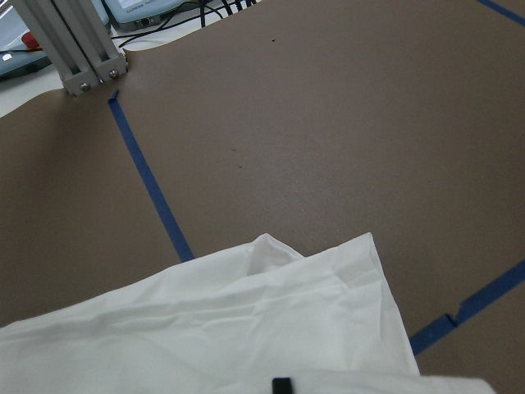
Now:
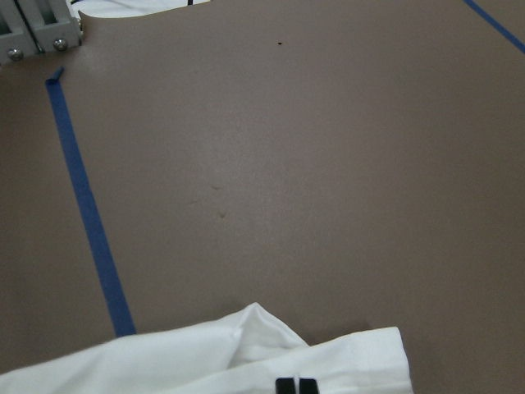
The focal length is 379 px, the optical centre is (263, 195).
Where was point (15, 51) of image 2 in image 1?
[84, 84]
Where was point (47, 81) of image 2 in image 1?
[108, 101]
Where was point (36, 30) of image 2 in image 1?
[96, 67]
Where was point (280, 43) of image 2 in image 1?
[273, 40]
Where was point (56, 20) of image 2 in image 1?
[109, 57]
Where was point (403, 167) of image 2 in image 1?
[377, 112]
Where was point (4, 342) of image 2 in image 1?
[104, 264]
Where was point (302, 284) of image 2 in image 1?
[301, 203]
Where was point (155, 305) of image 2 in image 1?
[199, 230]
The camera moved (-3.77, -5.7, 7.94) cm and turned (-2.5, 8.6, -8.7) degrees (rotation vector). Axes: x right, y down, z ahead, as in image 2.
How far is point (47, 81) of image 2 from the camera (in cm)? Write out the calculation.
Match in image 1: (108, 101)
Lens distortion: small
Without the rotation = (108, 101) rotated by (2.5, -8.6, 8.7) degrees = (54, 46)
Parallax in y = 46 - 81 = -35 px
Pixels from centre = 46 - 195 = -149 px
Depth = (focal length * move down - pixels from centre * move ahead) / parallax = (379 * (-5.7) - (-149) * 7.94) / (-35) = (-2160.3 - (-1183.06)) / (-35) = -977.24 / (-35) = 27.9 cm
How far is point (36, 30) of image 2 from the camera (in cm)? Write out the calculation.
Match in image 1: (96, 67)
Lens distortion: small
Without the rotation = (96, 67) rotated by (2.5, -8.6, 8.7) degrees = (45, 6)
Parallax in y = 6 - 30 = -24 px
Pixels from centre = 6 - 195 = -189 px
Depth = (focal length * move down - pixels from centre * move ahead) / parallax = (379 * (-5.7) - (-189) * 7.94) / (-24) = (-2160.3 - (-1500.66)) / (-24) = -659.64 / (-24) = 27.5 cm
